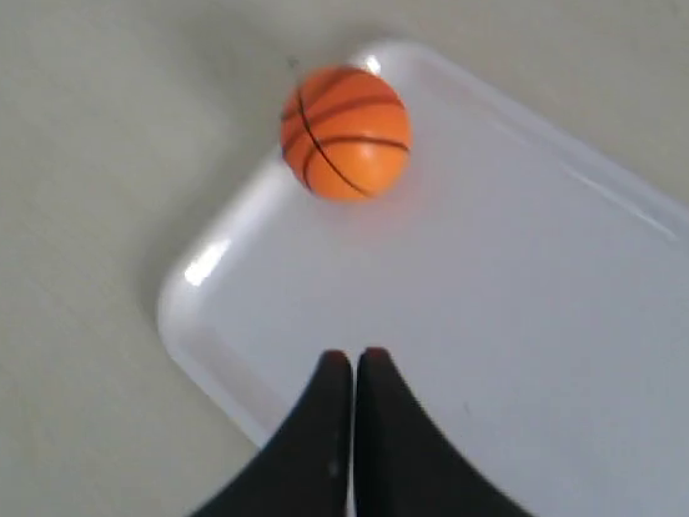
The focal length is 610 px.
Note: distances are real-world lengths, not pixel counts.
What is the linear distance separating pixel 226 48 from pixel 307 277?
14.3cm

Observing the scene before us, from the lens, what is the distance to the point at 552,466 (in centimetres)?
25.5

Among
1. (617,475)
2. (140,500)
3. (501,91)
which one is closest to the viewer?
(617,475)

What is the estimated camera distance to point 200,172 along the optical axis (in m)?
0.321

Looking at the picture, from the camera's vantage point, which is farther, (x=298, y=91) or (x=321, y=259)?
(x=321, y=259)

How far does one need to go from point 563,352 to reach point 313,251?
0.399ft

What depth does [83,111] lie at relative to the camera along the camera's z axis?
34.3 cm

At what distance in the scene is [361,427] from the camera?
102 mm

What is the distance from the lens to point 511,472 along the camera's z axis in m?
0.257

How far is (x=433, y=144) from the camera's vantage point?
0.304m

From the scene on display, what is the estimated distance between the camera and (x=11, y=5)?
372 millimetres

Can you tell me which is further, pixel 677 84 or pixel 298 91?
pixel 677 84

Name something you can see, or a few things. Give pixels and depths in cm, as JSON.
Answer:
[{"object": "tray", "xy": [523, 282], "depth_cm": 27.8}, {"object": "orange ball", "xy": [345, 130], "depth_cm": 25.0}]

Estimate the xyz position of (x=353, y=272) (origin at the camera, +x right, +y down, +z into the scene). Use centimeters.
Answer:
(0.4, 0.7, 29.1)

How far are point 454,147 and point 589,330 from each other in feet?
0.347

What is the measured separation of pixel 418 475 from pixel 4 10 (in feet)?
1.328

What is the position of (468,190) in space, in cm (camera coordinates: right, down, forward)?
(6.0, -3.3, 29.4)

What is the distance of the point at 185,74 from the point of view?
1.116 ft
